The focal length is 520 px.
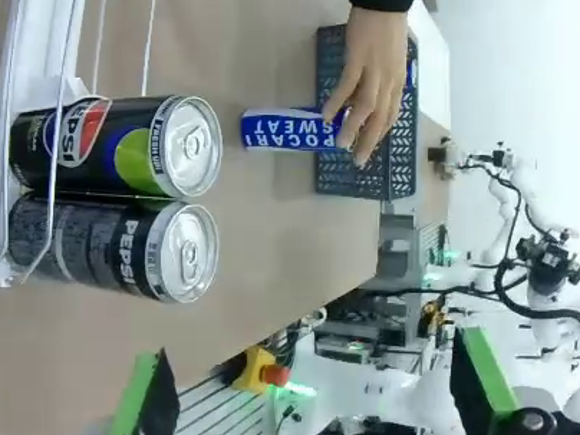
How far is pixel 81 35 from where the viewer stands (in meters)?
0.37

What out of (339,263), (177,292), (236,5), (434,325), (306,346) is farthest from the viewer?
(434,325)

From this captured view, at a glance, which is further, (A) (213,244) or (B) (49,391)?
(B) (49,391)

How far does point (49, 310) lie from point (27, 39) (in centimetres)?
20.0

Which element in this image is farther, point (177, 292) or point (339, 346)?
point (339, 346)

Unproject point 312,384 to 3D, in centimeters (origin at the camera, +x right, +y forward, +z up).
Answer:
(4.5, 102.2, -34.0)

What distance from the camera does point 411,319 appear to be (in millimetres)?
2733

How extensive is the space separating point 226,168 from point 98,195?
0.30 metres

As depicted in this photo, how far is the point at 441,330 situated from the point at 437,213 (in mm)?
744

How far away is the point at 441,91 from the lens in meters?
3.04

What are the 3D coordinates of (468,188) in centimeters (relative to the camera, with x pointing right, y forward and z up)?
(149.9, 417.2, 23.8)

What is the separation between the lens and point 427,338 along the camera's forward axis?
9.490 feet

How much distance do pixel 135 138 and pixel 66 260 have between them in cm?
8.8

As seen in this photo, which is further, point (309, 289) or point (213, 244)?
point (309, 289)

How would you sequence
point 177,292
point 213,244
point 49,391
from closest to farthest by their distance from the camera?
point 177,292 → point 213,244 → point 49,391

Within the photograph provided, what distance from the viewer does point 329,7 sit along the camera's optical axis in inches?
33.45

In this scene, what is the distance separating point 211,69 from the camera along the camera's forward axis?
54.5 centimetres

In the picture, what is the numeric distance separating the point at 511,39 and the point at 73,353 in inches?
186.86

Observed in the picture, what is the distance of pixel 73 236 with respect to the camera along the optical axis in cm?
28.1

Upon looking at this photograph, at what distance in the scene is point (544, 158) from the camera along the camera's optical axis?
13.593 ft

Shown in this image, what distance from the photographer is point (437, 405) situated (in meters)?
0.91

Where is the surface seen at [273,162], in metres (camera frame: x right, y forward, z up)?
(-0.022, 0.696, 0.074)

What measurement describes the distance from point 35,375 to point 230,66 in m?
0.39
